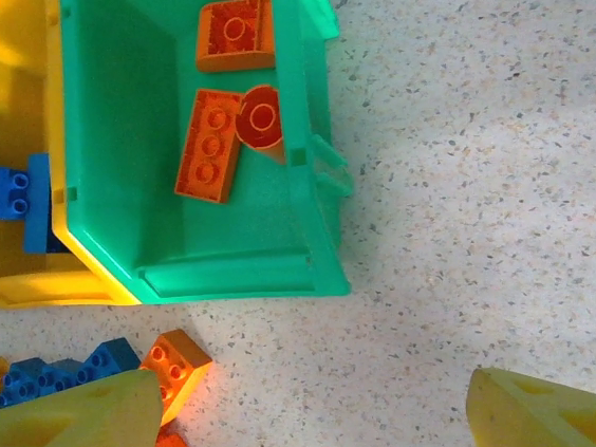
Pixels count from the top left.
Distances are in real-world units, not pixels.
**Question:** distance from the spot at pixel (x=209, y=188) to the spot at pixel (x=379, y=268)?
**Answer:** about 10.9 cm

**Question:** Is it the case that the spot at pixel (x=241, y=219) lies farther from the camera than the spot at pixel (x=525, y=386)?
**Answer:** yes

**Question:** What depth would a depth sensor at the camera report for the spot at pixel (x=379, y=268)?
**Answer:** about 21.9 cm

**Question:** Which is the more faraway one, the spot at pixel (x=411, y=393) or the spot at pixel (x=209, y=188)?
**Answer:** the spot at pixel (x=209, y=188)

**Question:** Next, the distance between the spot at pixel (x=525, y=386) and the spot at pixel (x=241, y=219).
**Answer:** about 18.9 cm

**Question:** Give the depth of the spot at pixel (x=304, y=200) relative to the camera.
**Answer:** about 15.5 cm

